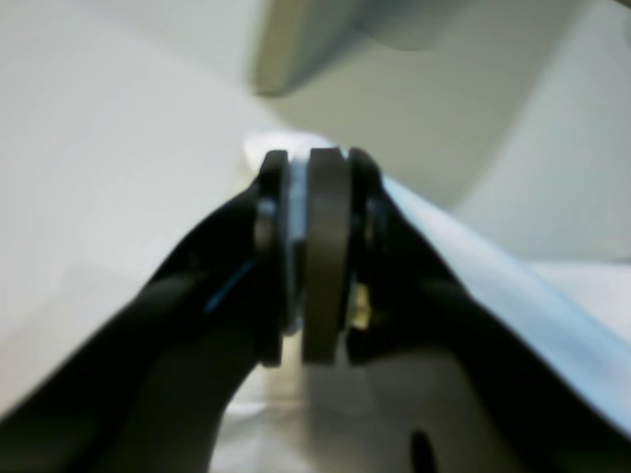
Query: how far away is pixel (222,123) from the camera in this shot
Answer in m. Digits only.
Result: 0.331
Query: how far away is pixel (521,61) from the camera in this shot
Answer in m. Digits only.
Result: 0.401
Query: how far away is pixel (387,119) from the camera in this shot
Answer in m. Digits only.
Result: 0.361
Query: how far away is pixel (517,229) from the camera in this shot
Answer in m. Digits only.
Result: 0.341
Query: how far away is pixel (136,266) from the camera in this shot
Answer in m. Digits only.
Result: 0.278
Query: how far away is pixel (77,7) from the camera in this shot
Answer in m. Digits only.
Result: 0.345
